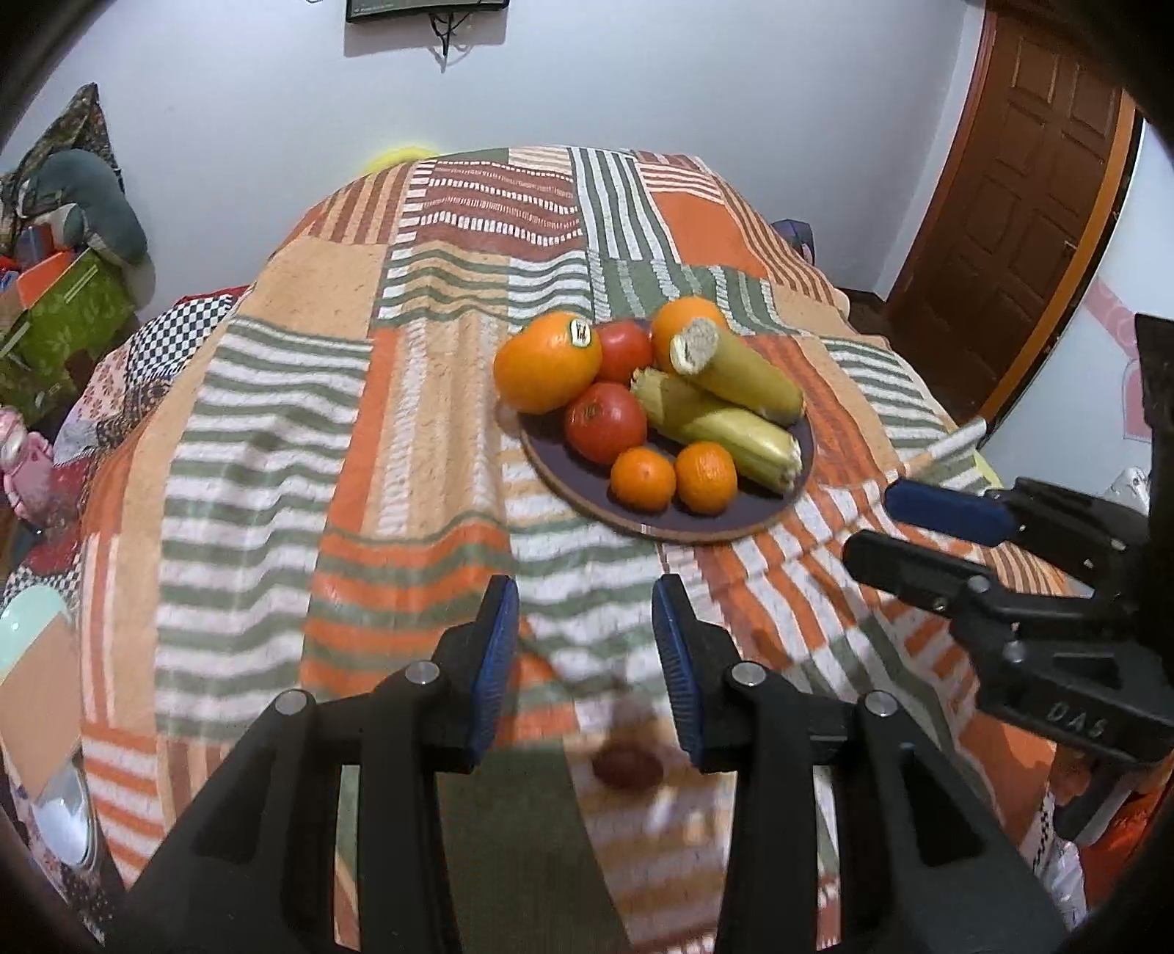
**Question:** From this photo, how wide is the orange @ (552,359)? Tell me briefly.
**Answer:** Around 6.1 centimeters, I'd say.

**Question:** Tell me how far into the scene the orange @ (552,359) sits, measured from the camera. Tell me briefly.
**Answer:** It's about 22.9 centimeters away.

